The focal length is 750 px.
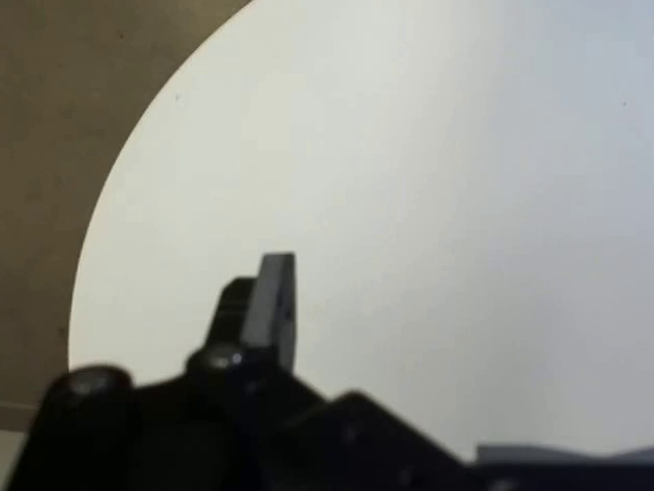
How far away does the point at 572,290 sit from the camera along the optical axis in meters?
0.694

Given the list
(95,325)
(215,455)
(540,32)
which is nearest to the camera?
(215,455)

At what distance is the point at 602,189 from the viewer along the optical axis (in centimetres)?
66.8

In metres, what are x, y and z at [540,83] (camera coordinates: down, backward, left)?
(-0.145, -0.658, -0.191)

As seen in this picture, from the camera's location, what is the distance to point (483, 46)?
66.0cm

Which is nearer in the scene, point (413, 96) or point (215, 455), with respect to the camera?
point (215, 455)

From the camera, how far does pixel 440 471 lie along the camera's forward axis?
87 millimetres

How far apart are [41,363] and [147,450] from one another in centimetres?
188.6

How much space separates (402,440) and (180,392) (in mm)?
39

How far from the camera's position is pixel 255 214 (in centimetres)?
73.7

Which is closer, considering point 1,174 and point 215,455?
point 215,455

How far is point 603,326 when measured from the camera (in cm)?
69.6

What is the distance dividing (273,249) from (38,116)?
1.187m

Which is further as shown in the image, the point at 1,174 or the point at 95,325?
the point at 1,174

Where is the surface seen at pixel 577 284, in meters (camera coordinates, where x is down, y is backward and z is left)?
(0.036, -0.692, -0.232)

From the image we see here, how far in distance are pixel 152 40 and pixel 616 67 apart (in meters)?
1.209

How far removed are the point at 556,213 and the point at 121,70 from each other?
1235 millimetres

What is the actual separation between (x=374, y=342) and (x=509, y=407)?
5.69 inches

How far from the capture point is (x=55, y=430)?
10.0 cm

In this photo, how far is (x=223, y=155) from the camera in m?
0.730

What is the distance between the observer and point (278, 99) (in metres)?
0.707

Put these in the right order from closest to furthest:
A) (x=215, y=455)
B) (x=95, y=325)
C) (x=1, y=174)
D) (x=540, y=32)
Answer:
(x=215, y=455), (x=540, y=32), (x=95, y=325), (x=1, y=174)

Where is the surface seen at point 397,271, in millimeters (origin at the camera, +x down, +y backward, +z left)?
(25, -722, -68)
